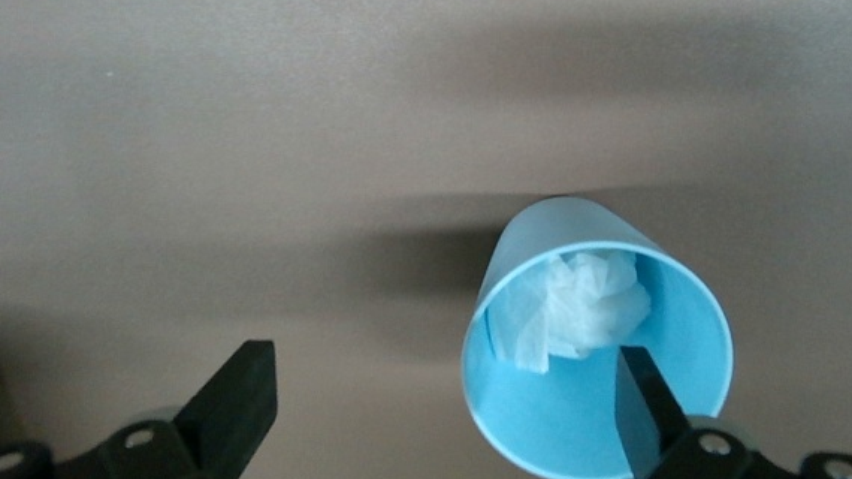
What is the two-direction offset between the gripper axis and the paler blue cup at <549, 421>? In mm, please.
right 32 mm and down 27 mm
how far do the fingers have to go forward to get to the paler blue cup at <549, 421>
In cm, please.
approximately 2.4 cm
